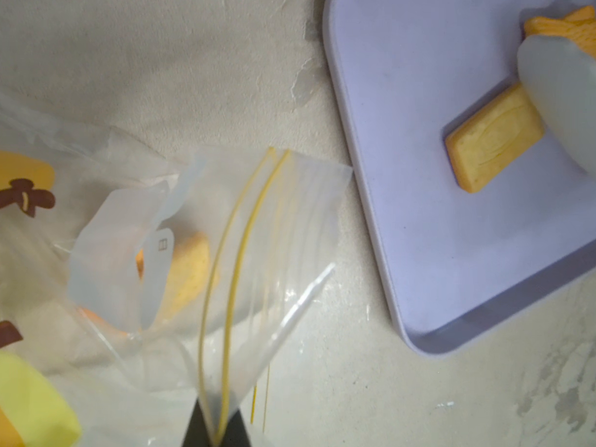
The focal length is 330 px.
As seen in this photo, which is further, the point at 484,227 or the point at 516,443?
the point at 516,443

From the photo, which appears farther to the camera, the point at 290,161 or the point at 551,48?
the point at 551,48

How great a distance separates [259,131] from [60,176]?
0.10 metres

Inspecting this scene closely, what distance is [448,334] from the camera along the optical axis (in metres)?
0.24

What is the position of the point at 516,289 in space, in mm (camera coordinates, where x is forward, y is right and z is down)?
(262, 142, 42)

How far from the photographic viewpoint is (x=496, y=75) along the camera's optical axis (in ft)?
0.71

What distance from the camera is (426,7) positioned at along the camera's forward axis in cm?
19.0

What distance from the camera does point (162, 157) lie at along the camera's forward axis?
14.6 centimetres

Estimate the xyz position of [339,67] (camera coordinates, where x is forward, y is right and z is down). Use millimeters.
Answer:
(165, 18, -70)

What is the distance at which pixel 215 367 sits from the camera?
9.2cm

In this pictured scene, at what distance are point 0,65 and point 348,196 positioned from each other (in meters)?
0.17

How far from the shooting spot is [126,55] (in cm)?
13.1

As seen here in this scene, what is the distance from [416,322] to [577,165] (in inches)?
5.56

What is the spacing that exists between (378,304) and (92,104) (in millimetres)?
191

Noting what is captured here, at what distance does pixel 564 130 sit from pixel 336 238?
0.14 m

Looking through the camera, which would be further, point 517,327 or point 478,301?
point 517,327

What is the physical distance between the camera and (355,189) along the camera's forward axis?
0.20m

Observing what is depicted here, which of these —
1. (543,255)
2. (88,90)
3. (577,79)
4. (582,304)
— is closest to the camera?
(88,90)

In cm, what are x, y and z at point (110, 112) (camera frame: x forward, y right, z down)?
(13.2, -8.4, -4.7)

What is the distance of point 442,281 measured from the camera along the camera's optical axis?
0.23m

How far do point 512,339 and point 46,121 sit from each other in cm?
32.1

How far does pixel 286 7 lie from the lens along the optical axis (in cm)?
15.9

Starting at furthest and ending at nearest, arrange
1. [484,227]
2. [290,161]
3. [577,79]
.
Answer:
1. [484,227]
2. [577,79]
3. [290,161]
